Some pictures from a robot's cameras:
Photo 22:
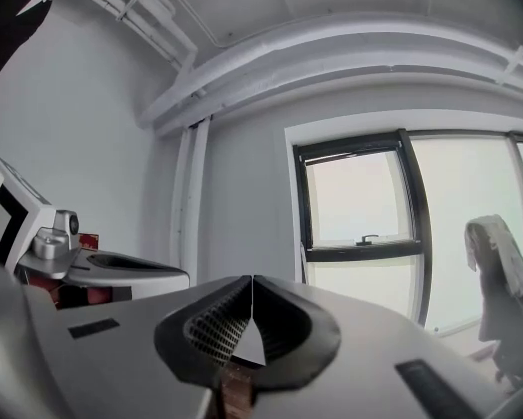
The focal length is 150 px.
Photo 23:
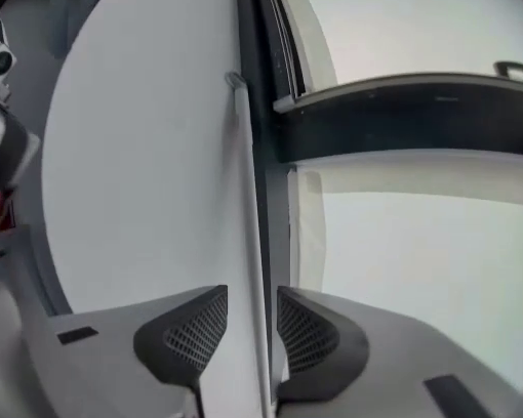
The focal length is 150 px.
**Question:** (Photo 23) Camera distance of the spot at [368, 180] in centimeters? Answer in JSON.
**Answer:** {"answer_cm": 22.8}

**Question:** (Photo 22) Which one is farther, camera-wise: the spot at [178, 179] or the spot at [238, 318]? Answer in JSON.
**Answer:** {"answer": "spot at [178, 179]"}

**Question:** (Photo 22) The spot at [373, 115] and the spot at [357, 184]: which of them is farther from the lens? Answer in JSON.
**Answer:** {"answer": "spot at [357, 184]"}

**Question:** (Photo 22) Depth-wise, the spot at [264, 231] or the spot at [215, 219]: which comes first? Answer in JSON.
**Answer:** {"answer": "spot at [264, 231]"}

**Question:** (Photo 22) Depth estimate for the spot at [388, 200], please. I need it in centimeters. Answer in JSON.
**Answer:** {"answer_cm": 98.0}

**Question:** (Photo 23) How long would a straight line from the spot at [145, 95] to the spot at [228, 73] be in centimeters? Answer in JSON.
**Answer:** {"answer_cm": 15.0}

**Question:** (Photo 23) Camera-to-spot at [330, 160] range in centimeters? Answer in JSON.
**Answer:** {"answer_cm": 23.5}

